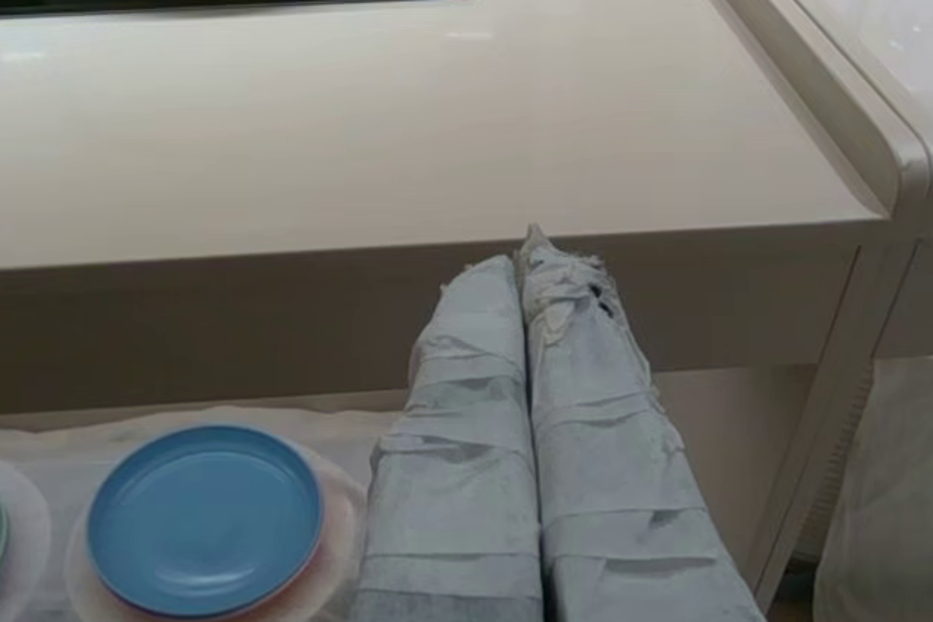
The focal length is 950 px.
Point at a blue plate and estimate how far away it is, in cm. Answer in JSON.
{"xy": [205, 510], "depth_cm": 81.1}
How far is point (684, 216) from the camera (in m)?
0.438
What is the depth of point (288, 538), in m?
0.785
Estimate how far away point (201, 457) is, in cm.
84.5
